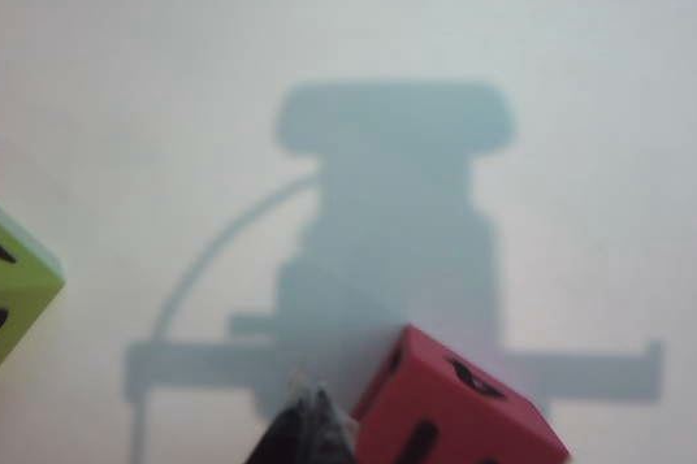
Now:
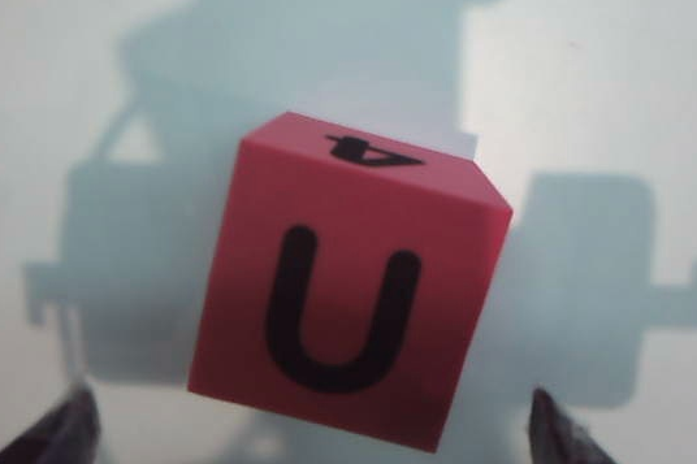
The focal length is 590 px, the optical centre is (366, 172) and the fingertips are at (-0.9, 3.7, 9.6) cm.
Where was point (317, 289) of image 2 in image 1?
out of view
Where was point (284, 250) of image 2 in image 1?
[413, 435]
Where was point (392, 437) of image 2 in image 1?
out of view
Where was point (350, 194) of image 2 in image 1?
[468, 410]
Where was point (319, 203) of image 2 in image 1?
[445, 410]
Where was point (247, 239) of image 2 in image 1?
[390, 420]
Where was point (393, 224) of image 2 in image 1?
[490, 439]
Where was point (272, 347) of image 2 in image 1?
out of view
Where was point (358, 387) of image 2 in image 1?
out of view
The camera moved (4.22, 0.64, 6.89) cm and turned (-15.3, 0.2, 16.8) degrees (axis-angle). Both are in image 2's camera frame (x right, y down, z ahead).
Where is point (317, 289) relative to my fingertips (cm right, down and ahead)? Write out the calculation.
Same point in image 1: out of view, so can't triangulate
Depth: about 11.2 cm
Right of the camera = (x - centre x) * depth / focal length = (317 - 366) * 11.2 / 590 = -0.9 cm
Down from the camera = (y - centre y) * depth / focal length = (289 - 172) * 11.2 / 590 = 2.2 cm
From the fingertips = (right, down, depth) - fingertips = (-0.9, 2.2, 11.2) - (-0.9, 3.7, 9.6) = (0.0, -1.5, 1.6) cm
Would closing now pinch that exact spot? no
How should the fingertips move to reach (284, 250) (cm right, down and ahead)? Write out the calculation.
Same point in image 1: (413, 435)
Lens distortion: small
With the camera's turn undone = (413, 435) rotated by (15.3, -0.2, -16.8) degrees = (454, 242)
Shift in x = 454 - 284 = 170 px
Pixels from centre = 454 - 366 = 88 px
Depth = (focal length * move right - pixels from centre * move ahead) / shift = (590 * 4.22 - 88 * 6.89) / 170 = (2489.8 - 606.32) / 170 = 1883.48 / 170 = 11.1 cm
Right of the camera = (x - centre x) * depth / focal length = (284 - 366) * 11.1 / 590 = -1.5 cm
Down from the camera = (y - centre y) * depth / focal length = (250 - 172) * 11.1 / 590 = 1.5 cm
From the fingertips = (right, down, depth) - fingertips = (-1.5, 1.5, 11.1) - (-0.9, 3.7, 9.6) = (-0.6, -2.2, 1.5) cm
Would closing now pinch that exact spot? no
